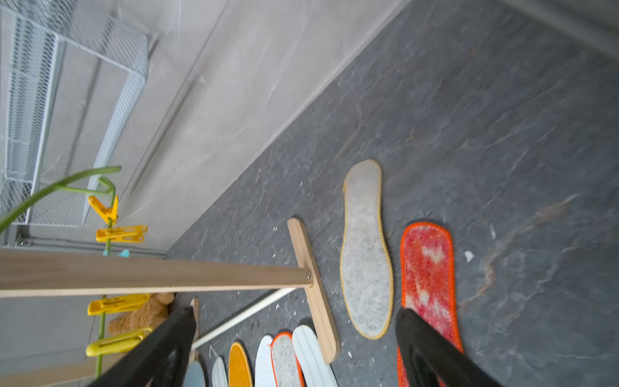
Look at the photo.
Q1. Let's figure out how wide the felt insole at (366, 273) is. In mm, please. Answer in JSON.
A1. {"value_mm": 66}

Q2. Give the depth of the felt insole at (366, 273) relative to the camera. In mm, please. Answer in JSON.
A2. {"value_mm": 300}

